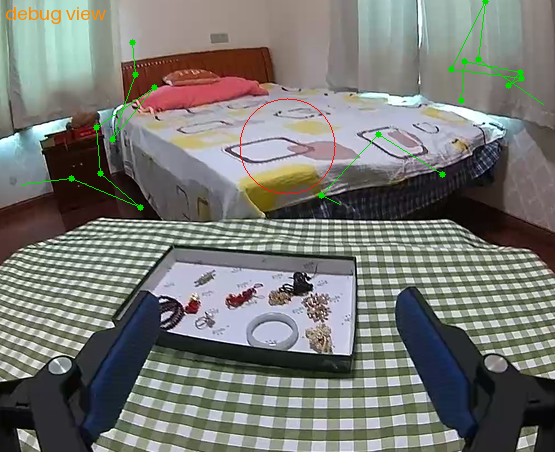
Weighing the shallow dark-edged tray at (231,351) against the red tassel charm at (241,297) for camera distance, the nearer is the shallow dark-edged tray.
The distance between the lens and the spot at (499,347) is 37 centimeters.
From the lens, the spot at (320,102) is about 187 centimeters away.
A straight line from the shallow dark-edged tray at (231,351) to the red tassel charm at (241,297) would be 12 centimeters long.
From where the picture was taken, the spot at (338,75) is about 220 centimeters away.
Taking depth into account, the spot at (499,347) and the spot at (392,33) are 189 centimeters apart.
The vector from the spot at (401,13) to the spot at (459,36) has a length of 40 centimeters.
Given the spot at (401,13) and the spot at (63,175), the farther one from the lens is the spot at (63,175).
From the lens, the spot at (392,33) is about 169 centimeters away.
